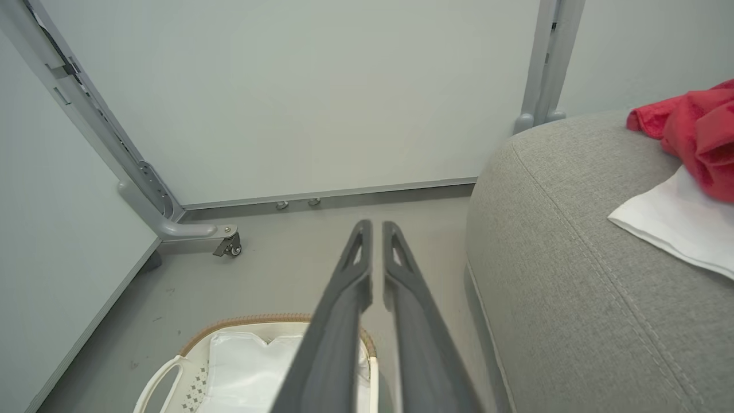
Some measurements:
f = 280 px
Operator: Would you say the surface at [182, 242] is behind the surface at [120, 272], depth-wise, from the camera's view?
Robot: yes
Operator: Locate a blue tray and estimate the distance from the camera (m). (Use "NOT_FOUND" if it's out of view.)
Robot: NOT_FOUND
Operator: the depth at the seat at pixel [562, 275]? Round it. (Use "NOT_FOUND" if it's out of view.)
Robot: 0.24 metres
